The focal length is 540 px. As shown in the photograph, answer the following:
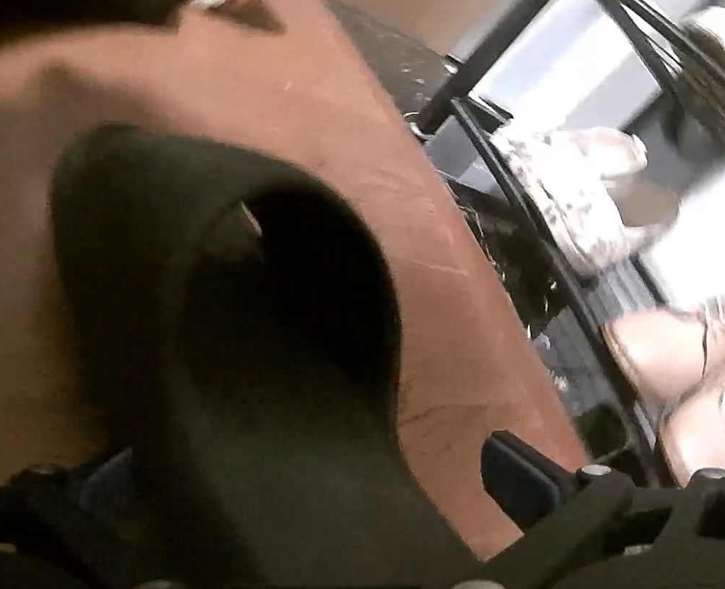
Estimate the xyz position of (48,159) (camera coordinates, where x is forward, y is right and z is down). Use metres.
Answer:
(0.244, -0.163, -0.073)

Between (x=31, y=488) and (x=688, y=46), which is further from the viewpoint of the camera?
(x=688, y=46)

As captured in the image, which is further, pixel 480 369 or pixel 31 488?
pixel 480 369

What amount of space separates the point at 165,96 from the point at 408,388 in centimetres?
25.7

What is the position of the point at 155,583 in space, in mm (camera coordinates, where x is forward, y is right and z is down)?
(55, -24, 35)

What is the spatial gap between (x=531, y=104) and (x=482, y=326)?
1.939 ft

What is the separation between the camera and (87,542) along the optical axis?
62 mm

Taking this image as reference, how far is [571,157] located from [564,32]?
0.392 m

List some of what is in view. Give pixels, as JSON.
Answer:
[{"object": "black slipper", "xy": [260, 299]}]

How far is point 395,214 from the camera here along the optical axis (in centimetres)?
44.7

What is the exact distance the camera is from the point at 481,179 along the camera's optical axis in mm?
468

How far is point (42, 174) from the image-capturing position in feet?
0.772

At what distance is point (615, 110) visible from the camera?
0.865 metres

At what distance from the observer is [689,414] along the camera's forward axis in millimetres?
358

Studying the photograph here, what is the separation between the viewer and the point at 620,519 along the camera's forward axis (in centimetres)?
7.6

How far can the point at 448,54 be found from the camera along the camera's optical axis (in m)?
0.907

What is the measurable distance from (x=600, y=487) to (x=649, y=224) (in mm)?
504
